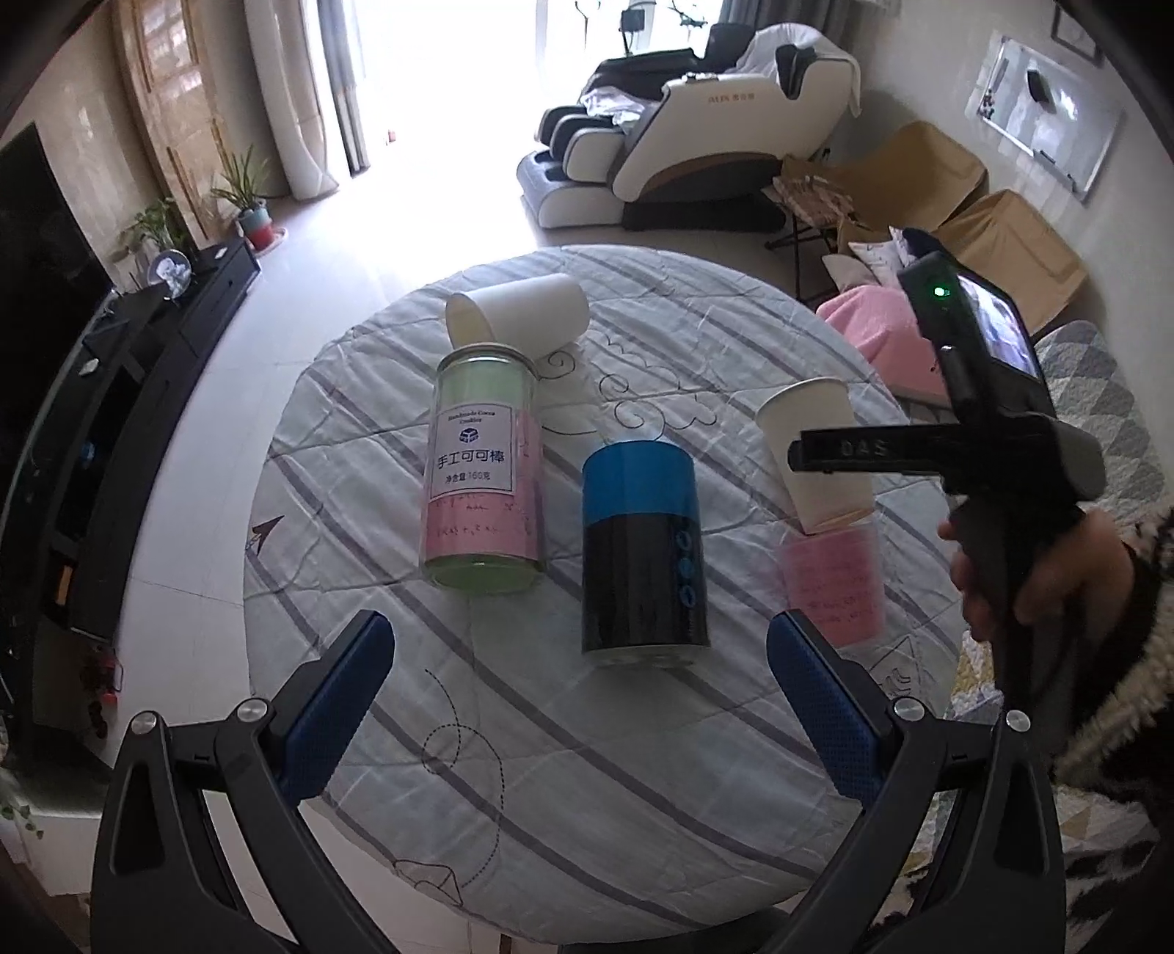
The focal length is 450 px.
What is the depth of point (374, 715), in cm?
21.2
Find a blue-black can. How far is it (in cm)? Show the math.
Location: (642, 525)
Endpoints: (583, 554), (701, 554)
Span in the image = 701 - 583 = 118 px
Real span ≈ 5.9 cm
Distance = focal length · real span / span in the image = 450 · 5.9 / 118 = 22.5 cm
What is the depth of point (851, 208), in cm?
128.6
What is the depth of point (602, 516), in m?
0.226
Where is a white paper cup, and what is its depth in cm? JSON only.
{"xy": [536, 316], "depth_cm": 28.8}
